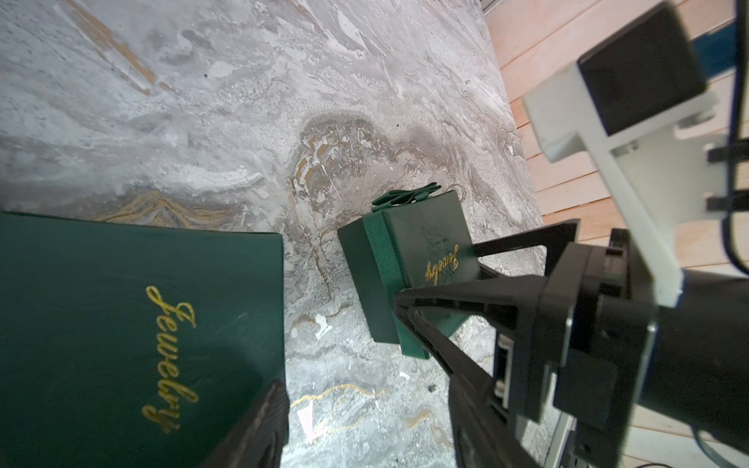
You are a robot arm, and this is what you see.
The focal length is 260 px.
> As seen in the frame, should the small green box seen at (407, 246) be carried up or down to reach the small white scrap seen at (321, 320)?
down
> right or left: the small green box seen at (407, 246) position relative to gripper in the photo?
right
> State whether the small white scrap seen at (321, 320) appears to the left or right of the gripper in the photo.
left
